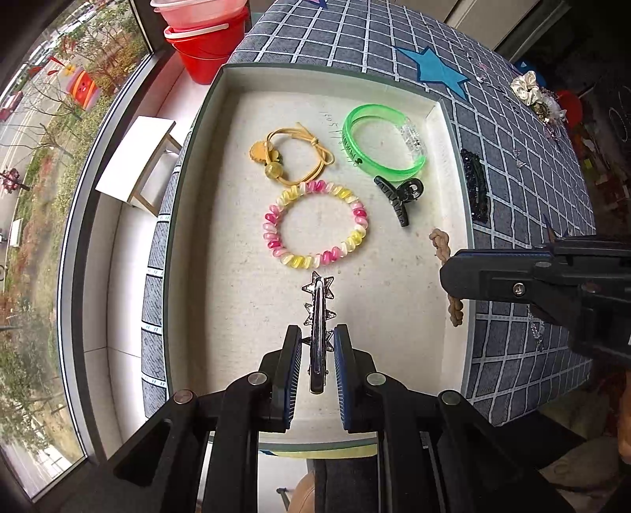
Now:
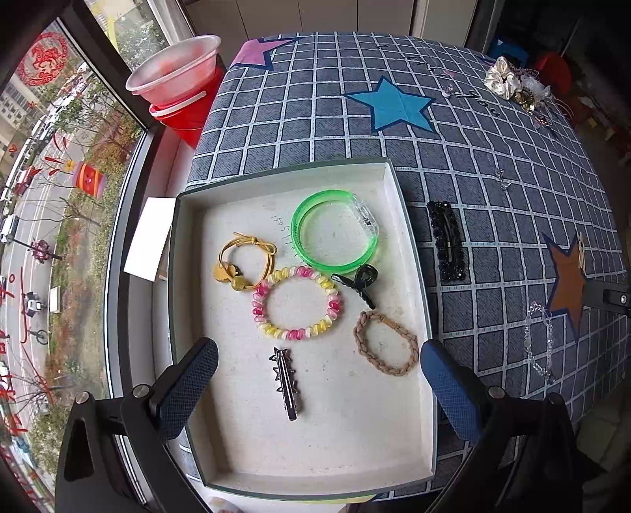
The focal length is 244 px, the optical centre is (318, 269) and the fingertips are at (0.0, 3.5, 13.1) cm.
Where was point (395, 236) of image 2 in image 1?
[434, 164]
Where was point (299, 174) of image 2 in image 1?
[356, 81]
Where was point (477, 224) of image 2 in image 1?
[497, 183]
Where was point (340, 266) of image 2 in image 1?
[388, 169]
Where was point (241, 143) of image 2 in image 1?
[291, 50]
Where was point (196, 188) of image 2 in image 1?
[244, 64]
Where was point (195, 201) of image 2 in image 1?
[236, 78]
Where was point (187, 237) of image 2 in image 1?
[216, 112]
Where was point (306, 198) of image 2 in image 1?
[360, 105]
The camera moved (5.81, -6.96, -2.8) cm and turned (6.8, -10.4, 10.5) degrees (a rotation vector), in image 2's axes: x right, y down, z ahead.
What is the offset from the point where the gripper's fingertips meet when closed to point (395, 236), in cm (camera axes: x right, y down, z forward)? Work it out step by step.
Same point in image 1: (434, 164)
Lens distortion: too large to triangulate
Depth ≈ 21.8 cm
Right of the camera ≈ 7.2 cm
Down from the camera ≈ -3.1 cm
Offset = (right, down, depth) - fingertips = (7.2, -3.1, 21.8) - (0.0, 3.5, 13.1) = (7.2, -6.6, 8.7) cm
Between the fingers? no
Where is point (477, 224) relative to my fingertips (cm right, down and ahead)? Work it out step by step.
Same point in image 1: (497, 183)
Lens distortion: too large to triangulate
Depth ≈ 21.8 cm
Right of the camera ≈ 17.1 cm
Down from the camera ≈ -4.9 cm
Offset = (right, down, depth) - fingertips = (17.1, -4.9, 21.8) - (0.0, 3.5, 13.1) = (17.1, -8.4, 8.7) cm
Between the fingers? no
